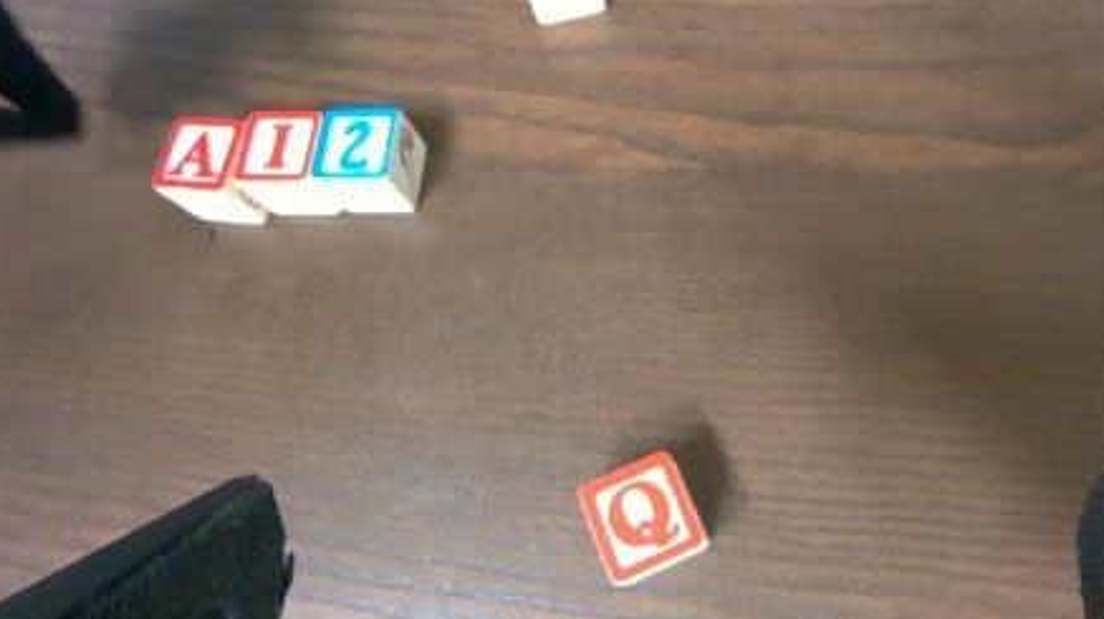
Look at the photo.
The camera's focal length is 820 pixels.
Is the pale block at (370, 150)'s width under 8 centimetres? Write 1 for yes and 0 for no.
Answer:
1
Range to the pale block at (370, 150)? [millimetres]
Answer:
297 millimetres
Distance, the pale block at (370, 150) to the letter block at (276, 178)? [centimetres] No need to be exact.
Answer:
4 centimetres
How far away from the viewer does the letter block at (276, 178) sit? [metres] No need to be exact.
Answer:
0.30 metres
